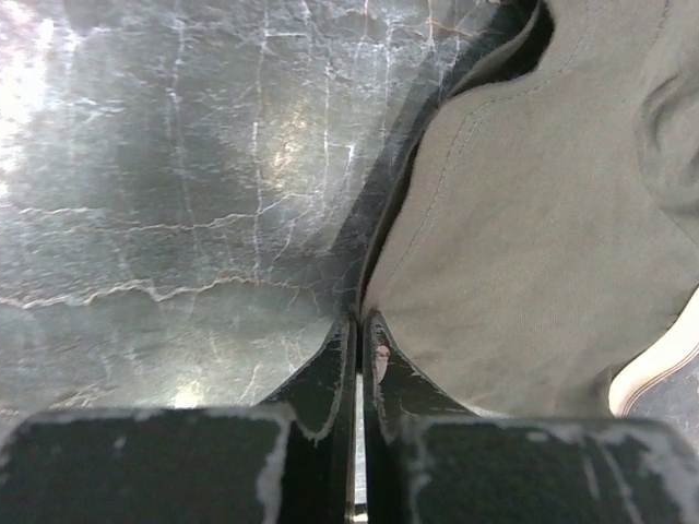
- the spot at pixel (513, 108) further from lens than the spot at pixel (119, 280)
= yes
- Depth reading at the spot at pixel (397, 39), in cm?
= 12.1
- What's the as-the-crow-flies distance from the spot at pixel (119, 280) to the spot at pixel (585, 82), in cm?
= 15.0
- Find the distance between the spot at pixel (619, 294) and the camera. Give it in cm.
= 20.3
- What is the true 3D distance from the spot at pixel (619, 294) to the spot at pixel (174, 307), in cm?
= 18.3
- Find the depth of the spot at pixel (585, 82). Give it in cm.
= 14.8
- I'd like the distance from the camera to the spot at pixel (234, 121). Give it in cm.
= 11.5
- Looking at this photo, what's the depth of the spot at pixel (174, 307), in cm?
= 13.0
